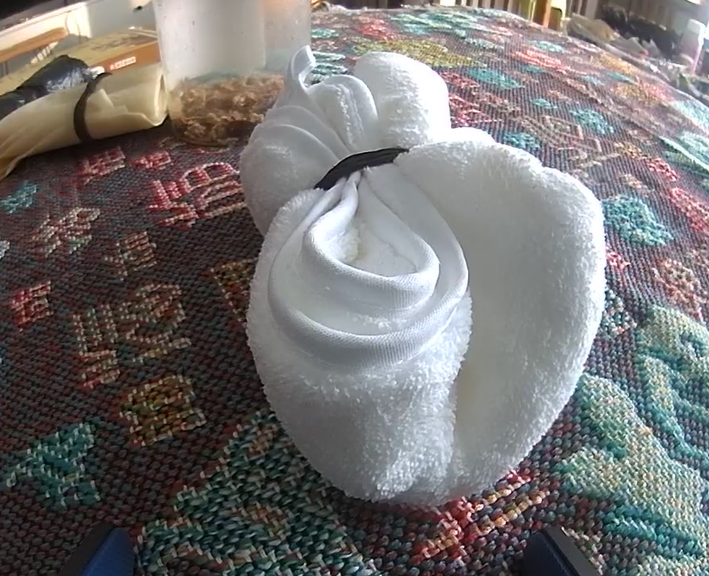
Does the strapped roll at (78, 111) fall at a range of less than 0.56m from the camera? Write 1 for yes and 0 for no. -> 1
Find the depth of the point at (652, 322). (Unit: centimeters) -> 16.2cm.
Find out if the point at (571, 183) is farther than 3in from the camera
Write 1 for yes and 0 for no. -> 1
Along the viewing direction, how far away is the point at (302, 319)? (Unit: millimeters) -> 82mm.
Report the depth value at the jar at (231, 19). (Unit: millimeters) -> 219mm.
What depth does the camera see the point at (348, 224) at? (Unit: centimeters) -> 10.5cm.
